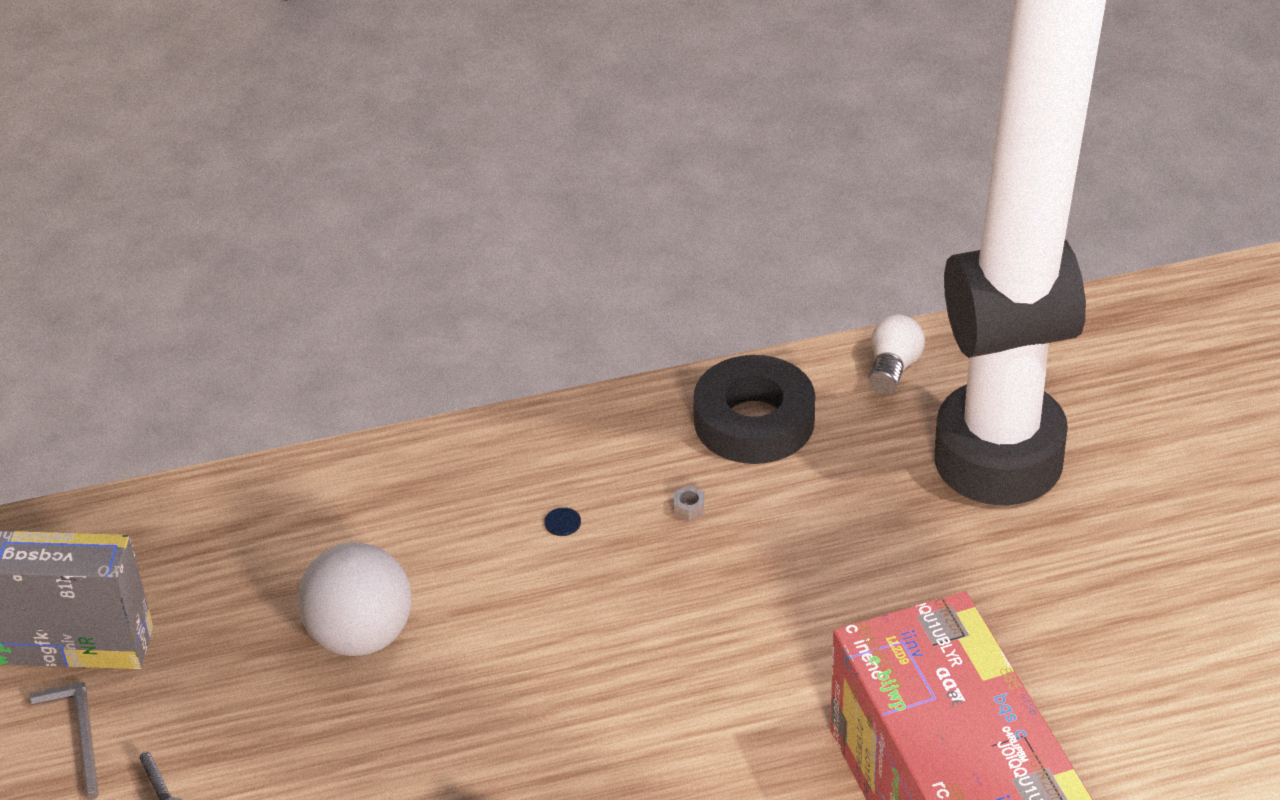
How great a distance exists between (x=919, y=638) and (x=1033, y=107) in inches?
9.82

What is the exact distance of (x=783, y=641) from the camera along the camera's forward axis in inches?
49.66

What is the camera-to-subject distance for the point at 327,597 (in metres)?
1.23

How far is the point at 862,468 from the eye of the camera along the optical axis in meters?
1.35

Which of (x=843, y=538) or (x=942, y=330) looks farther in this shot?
(x=942, y=330)

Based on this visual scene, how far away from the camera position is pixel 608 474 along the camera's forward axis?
4.431 ft

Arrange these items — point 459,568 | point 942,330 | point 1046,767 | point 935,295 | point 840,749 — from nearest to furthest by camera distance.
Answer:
point 1046,767
point 840,749
point 459,568
point 942,330
point 935,295

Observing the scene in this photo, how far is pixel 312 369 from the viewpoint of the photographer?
2.35 metres

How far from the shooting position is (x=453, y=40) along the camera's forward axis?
8.943 feet

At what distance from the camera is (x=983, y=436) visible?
1309mm

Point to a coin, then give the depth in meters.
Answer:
(562, 521), 1.324 meters

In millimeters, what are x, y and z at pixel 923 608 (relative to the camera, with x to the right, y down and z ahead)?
(133, 98, 1173)

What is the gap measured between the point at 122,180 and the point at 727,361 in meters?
1.33

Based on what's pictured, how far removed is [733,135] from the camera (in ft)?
8.49

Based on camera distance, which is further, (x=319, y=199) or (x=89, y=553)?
(x=319, y=199)

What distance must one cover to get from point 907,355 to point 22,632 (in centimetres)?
49.5

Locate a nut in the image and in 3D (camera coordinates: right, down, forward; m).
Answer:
(689, 497), at (0.026, 0.052, 1.331)

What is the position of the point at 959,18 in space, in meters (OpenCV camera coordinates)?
(0.348, -0.415, 2.724)

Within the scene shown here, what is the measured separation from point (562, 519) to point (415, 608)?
0.10 m
